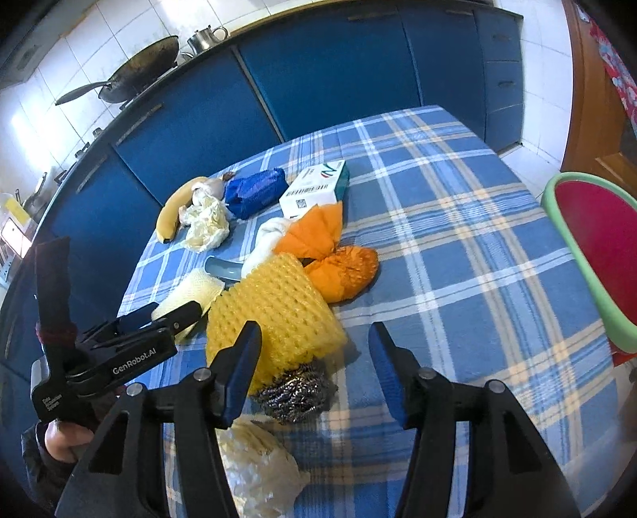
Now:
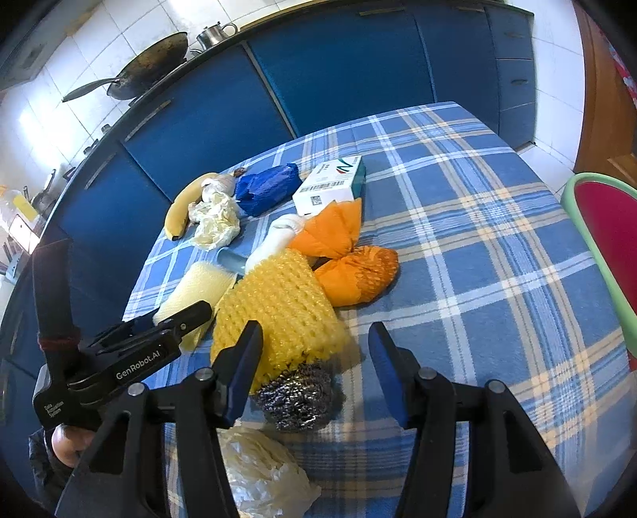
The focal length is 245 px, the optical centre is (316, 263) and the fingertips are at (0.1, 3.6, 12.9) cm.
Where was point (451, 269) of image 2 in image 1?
[429, 267]
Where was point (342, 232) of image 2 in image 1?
[325, 234]
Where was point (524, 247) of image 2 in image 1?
[501, 244]
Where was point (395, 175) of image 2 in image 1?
[377, 179]
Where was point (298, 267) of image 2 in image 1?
[294, 270]
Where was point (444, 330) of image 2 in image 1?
[422, 323]
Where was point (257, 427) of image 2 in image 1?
[249, 418]
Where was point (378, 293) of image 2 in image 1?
[359, 290]
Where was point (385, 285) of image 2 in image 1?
[366, 282]
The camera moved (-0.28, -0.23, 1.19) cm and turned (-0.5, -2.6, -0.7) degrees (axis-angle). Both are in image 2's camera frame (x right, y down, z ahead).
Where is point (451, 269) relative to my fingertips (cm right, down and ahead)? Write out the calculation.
Match in image 1: (429, 267)
Lens distortion: too large to triangulate
Depth ≈ 14.9 cm
Right of the camera ≈ 9.2 cm
Down from the camera ≈ 0.4 cm
Offset = (right, down, depth) - fingertips = (9.2, 0.4, 14.9) - (0.1, 3.6, 12.9) = (9.1, -3.2, 2.0) cm
Between the fingers? no
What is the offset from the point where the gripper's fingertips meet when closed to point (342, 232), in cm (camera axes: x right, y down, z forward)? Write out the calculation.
Match in image 1: (325, 234)
Lens distortion: small
With the camera's turn undone = (325, 234) rotated by (0.5, 2.6, 0.7) degrees = (337, 232)
Disparity in x = 337 - 342 = -5 px, too small to triangulate
Depth ≈ 15.8 cm
Right of the camera = (x - centre x) × depth / focal length = (342 - 316) × 15.8 / 245 = 1.7 cm
Down from the camera = (y - centre y) × depth / focal length = (232 - 263) × 15.8 / 245 = -2.0 cm
Offset = (right, down, depth) - fingertips = (1.7, -2.0, 15.8) - (0.1, 3.6, 12.9) = (1.6, -5.6, 2.9) cm
Between the fingers? no
